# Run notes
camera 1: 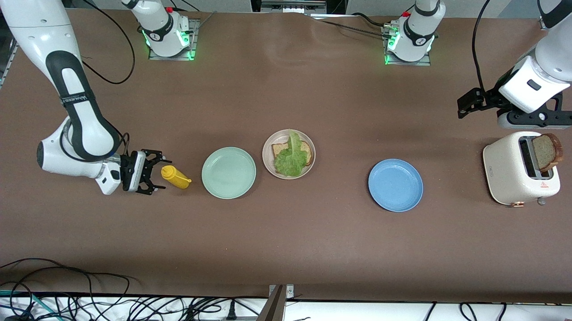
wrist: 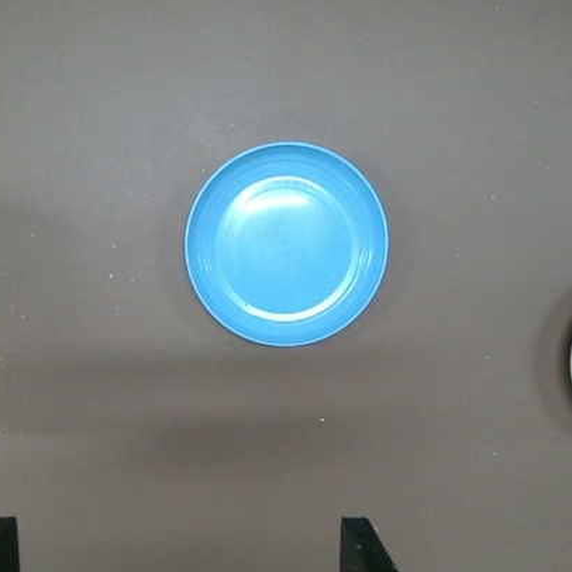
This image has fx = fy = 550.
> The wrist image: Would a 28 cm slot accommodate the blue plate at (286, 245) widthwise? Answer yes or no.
yes
